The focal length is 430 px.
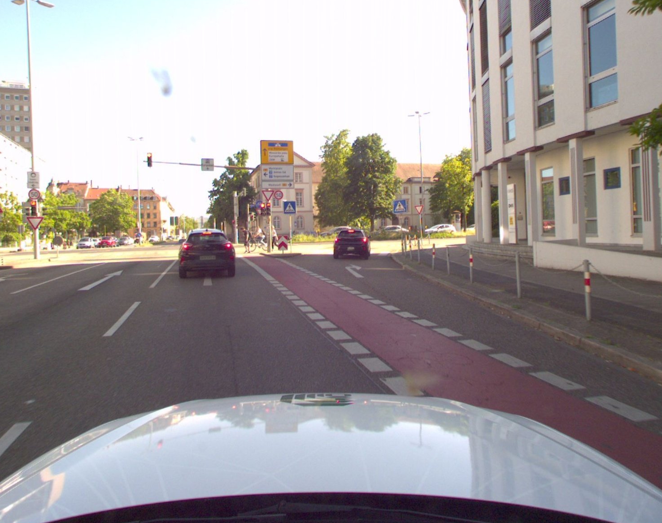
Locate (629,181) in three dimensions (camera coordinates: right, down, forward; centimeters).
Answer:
(923, -249, 1391)

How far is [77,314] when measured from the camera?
7.79m

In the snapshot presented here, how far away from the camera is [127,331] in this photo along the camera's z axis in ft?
21.2

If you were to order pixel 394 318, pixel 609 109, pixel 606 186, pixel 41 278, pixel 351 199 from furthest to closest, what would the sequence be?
pixel 351 199 → pixel 606 186 → pixel 41 278 → pixel 609 109 → pixel 394 318

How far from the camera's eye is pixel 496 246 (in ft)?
64.7

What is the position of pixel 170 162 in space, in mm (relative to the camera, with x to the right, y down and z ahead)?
(-9622, -5763, 24975)

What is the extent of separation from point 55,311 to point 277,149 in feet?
66.9

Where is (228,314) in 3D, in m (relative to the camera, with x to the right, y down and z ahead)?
(-1.85, 0.93, 7.75)

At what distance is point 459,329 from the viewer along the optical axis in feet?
22.5

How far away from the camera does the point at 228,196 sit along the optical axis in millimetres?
69048

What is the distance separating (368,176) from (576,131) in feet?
174

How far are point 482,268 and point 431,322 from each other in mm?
8502

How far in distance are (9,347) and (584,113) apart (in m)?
15.4

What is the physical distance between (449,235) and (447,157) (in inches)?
388

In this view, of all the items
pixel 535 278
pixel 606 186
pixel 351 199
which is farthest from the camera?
pixel 351 199

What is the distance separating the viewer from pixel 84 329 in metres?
6.62

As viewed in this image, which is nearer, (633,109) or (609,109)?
(633,109)

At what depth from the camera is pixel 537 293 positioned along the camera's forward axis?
9461mm

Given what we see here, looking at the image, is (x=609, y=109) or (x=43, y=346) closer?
(x=43, y=346)

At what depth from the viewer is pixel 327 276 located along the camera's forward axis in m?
13.9

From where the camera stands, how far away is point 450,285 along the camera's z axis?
11.3m

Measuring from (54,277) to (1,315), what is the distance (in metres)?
7.12

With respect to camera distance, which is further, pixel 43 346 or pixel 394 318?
pixel 394 318
